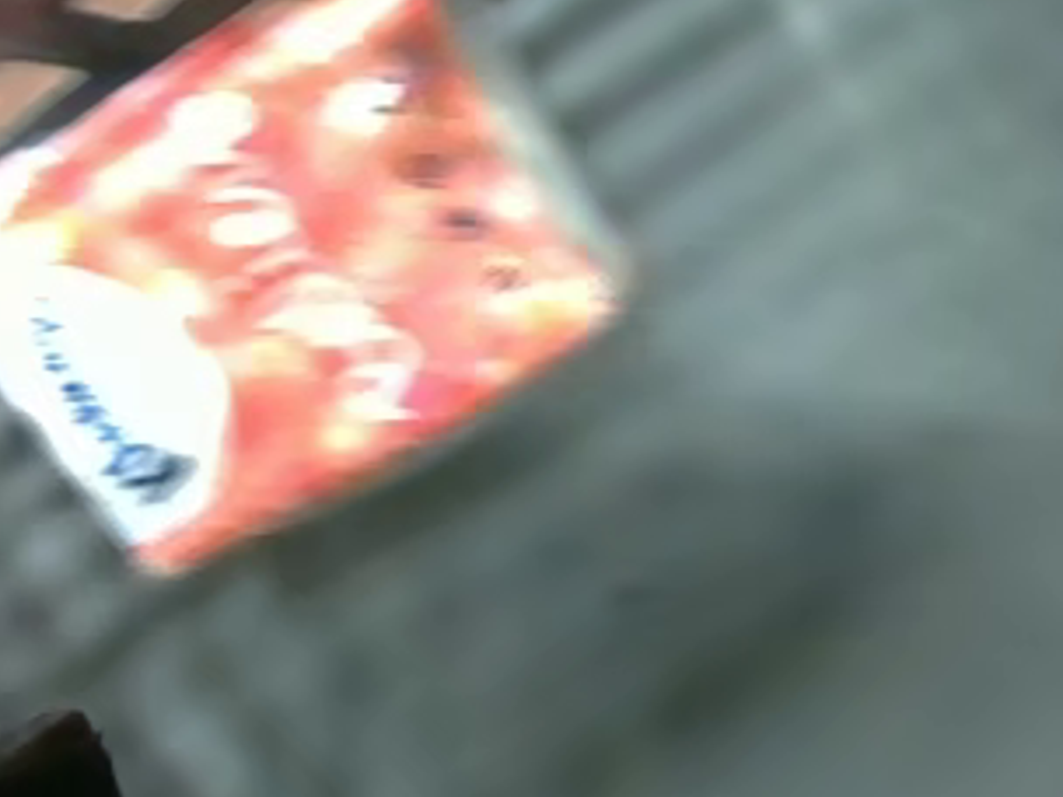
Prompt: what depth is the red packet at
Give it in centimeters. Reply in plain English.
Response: From where the picture was taken, the red packet is about 13.5 cm away.

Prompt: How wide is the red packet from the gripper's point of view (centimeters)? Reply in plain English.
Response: Edge to edge, the red packet spans 7.1 cm.

